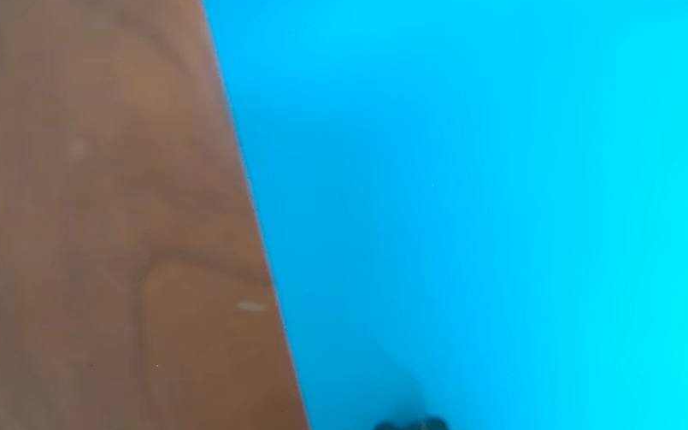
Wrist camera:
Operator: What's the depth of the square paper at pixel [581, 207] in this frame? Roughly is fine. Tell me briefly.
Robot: About 4 inches from the camera.
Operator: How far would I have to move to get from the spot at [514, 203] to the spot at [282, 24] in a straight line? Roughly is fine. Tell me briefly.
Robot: ~2 inches
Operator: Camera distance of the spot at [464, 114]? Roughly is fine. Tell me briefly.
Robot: Maybe 4 inches.
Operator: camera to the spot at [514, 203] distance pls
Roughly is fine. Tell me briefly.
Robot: 4 inches or so.
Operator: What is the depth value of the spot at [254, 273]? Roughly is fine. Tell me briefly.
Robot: About 4 inches from the camera.
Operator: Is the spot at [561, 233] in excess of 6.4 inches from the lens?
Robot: nope
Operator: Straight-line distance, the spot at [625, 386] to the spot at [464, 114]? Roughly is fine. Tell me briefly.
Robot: About 2 inches, straight-line.
